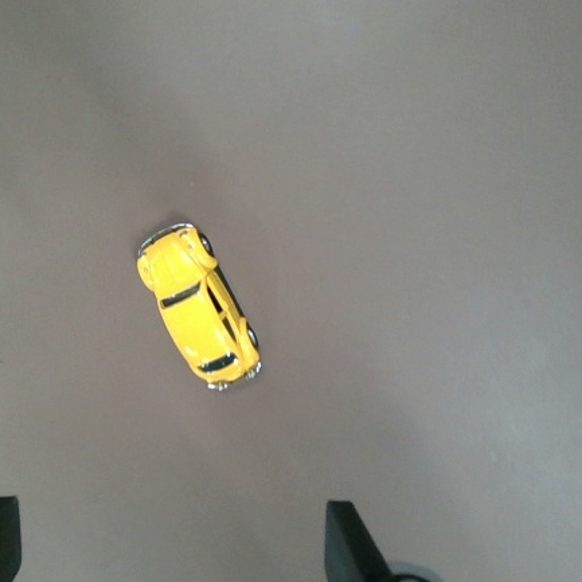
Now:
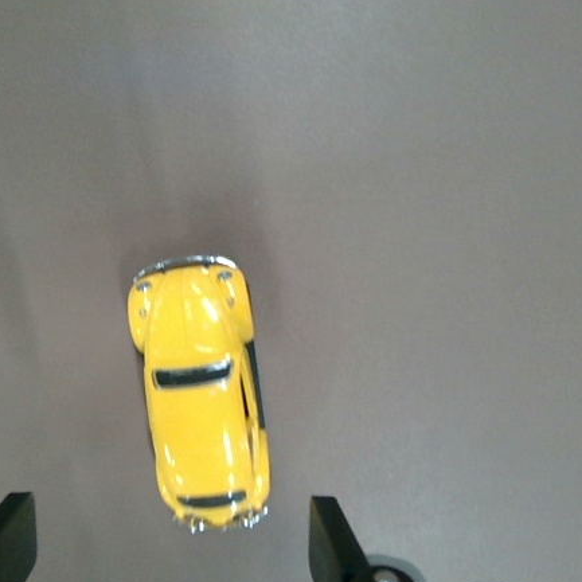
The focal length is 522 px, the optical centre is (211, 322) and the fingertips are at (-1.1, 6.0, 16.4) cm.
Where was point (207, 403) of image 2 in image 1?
[193, 309]
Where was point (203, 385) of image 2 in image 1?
[187, 299]
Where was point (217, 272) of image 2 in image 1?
[179, 232]
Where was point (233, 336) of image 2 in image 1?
[197, 267]
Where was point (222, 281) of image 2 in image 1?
[183, 237]
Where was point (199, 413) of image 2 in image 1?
[191, 315]
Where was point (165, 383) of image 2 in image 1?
[168, 304]
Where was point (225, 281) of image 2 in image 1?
[185, 237]
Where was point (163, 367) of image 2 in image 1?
[164, 296]
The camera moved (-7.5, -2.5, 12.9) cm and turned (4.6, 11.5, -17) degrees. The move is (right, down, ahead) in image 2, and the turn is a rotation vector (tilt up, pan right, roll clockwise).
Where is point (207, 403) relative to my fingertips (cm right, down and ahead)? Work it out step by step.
In image 1: (193, 309)
Lens distortion: small
With the camera's turn undone = (193, 309) rotated by (-4.6, -11.5, 17) degrees = (86, 330)
Shift in x = 86 - 207 = -121 px
Pixels from centre = 86 - 211 = -125 px
Depth = (focal length × move right - pixels from centre × move ahead) / shift = (522 × (-7.5) - (-125) × 12.9) / (-121) = (-3915 - (-1612.5)) / (-121) = -2302.5 / (-121) = 19.0 cm
Right of the camera = (x - centre x) × depth / focal length = (207 - 211) × 19.0 / 522 = -0.1 cm
Down from the camera = (y - centre y) × depth / focal length = (403 - 322) × 19.0 / 522 = 2.9 cm
From the fingertips = (right, down, depth) - fingertips = (-0.1, 2.9, 19.0) - (-1.1, 6.0, 16.4) = (1.0, -3.1, 2.6) cm
Between the fingers? no
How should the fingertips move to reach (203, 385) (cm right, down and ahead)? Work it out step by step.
In image 1: (187, 299)
Lens distortion: small
With the camera's turn undone = (187, 299) rotated by (-4.6, -11.5, 17) degrees = (83, 318)
Shift in x = 83 - 203 = -120 px
Pixels from centre = 83 - 211 = -128 px
Depth = (focal length × move right - pixels from centre × move ahead) / shift = (522 × (-7.5) - (-128) × 12.9) / (-120) = (-3915 - (-1651.2)) / (-120) = -2263.8 / (-120) = 18.9 cm
Right of the camera = (x - centre x) × depth / focal length = (203 - 211) × 18.9 / 522 = -0.3 cm
Down from the camera = (y - centre y) × depth / focal length = (385 - 322) × 18.9 / 522 = 2.3 cm
From the fingertips = (right, down, depth) - fingertips = (-0.3, 2.3, 18.9) - (-1.1, 6.0, 16.4) = (0.8, -3.7, 2.5) cm
Between the fingers? no
